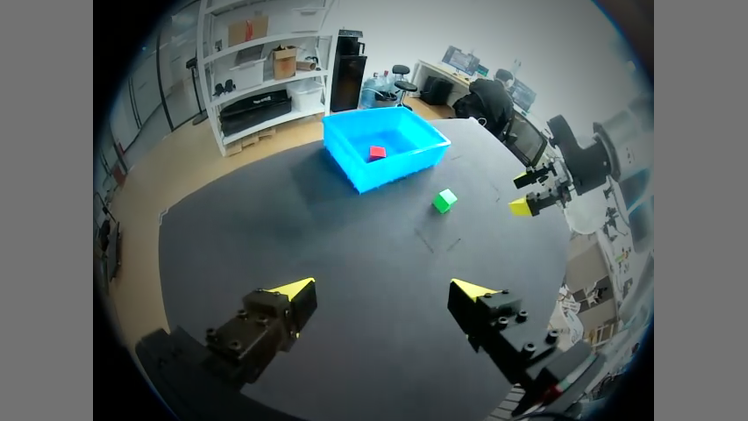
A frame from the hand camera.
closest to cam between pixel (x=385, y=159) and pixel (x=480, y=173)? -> pixel (x=385, y=159)
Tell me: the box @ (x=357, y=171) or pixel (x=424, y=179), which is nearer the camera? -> box @ (x=357, y=171)
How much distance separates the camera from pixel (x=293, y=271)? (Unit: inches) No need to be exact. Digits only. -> 9
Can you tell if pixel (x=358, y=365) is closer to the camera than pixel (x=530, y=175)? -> Yes.
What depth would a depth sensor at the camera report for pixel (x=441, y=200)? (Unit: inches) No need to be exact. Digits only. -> 13
